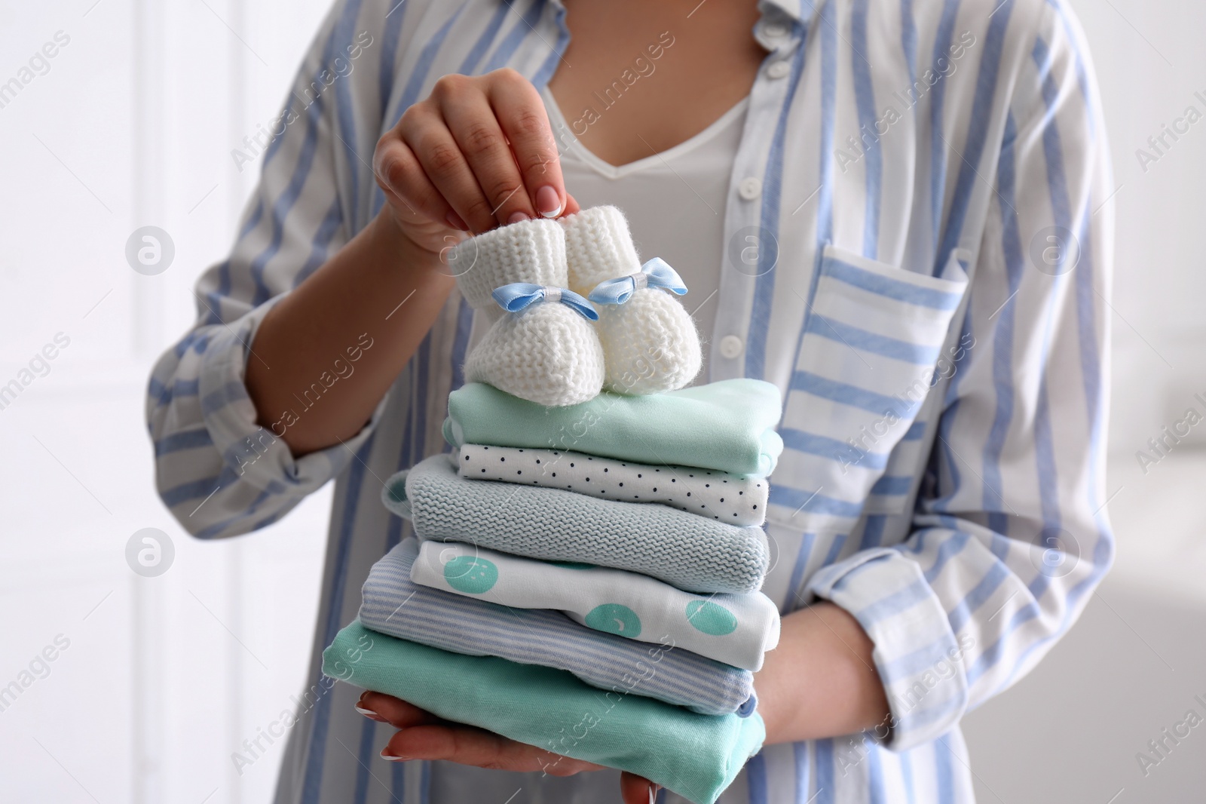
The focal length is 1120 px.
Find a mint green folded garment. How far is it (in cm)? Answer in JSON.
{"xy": [554, 711], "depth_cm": 61.7}
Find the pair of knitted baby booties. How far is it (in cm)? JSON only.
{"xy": [572, 323], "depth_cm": 59.4}
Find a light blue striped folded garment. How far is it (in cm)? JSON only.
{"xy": [548, 640], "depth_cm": 61.4}
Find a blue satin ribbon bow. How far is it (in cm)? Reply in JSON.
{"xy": [540, 295], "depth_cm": 60.2}
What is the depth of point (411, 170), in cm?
65.7
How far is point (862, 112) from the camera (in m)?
0.86
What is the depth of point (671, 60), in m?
0.88
